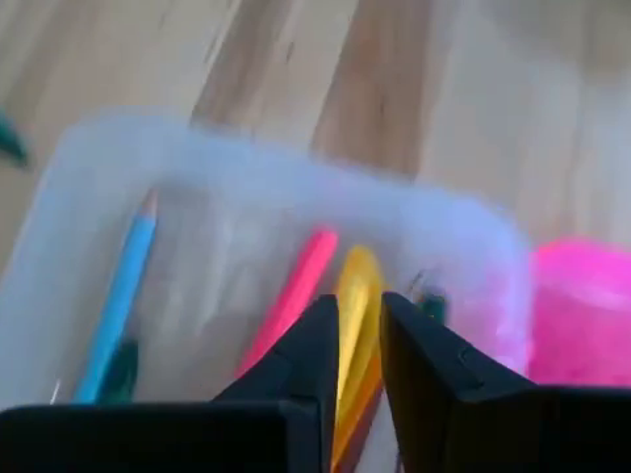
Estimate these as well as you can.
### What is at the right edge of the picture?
It is a bright pink, rounded object that looks like a cup.

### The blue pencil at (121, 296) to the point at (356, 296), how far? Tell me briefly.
Around 7.2 cm.

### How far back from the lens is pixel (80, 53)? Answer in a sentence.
I'd say 14.9 cm.

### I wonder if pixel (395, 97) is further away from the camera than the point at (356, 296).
yes

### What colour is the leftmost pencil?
Light blue

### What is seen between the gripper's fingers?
Yellow and orange objects are visible between the fingers, but it isn't clear whether they are being gripped.

